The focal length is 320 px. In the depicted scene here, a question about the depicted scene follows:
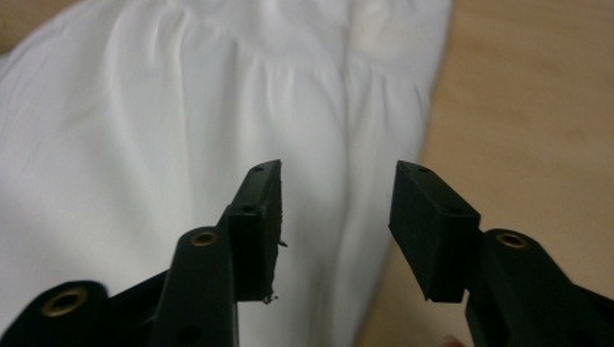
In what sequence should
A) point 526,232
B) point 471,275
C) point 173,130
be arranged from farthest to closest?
point 173,130 > point 526,232 > point 471,275

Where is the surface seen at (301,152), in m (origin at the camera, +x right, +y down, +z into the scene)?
(-0.003, -0.013, 0.199)

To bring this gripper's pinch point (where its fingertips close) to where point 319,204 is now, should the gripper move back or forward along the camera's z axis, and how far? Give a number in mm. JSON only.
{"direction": "forward", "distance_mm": 69}

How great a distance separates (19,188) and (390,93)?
0.257 meters

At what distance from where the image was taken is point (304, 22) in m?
0.282

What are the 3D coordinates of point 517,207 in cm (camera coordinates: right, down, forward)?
(11.3, 1.8, 16.8)

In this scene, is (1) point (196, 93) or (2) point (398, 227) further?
(1) point (196, 93)

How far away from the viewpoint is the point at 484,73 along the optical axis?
0.746 feet

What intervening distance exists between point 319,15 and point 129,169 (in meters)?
0.209

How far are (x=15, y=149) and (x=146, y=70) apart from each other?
0.109 meters

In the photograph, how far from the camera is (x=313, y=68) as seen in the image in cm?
24.3

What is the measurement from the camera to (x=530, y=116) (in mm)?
202

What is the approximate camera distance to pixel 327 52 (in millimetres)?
253

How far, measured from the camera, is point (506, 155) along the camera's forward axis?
18.6 cm

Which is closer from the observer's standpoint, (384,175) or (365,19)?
(384,175)

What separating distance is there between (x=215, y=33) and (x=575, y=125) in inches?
11.11

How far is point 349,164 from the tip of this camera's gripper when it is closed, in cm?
8.4

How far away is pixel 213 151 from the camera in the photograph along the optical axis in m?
0.207

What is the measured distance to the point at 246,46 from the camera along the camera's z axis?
26.7 cm

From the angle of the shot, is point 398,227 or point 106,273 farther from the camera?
point 106,273

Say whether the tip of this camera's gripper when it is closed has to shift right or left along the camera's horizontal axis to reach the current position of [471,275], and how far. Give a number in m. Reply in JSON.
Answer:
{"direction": "right", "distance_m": 0.029}

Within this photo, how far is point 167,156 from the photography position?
8.29 inches

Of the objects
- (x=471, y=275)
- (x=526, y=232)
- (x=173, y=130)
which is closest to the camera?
(x=471, y=275)

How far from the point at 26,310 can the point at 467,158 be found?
19.9cm

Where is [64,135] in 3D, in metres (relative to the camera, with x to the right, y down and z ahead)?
(-0.176, -0.028, 0.227)

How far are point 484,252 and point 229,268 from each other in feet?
0.174

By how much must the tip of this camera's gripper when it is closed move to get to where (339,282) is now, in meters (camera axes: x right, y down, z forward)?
(0.009, 0.052, 0.055)
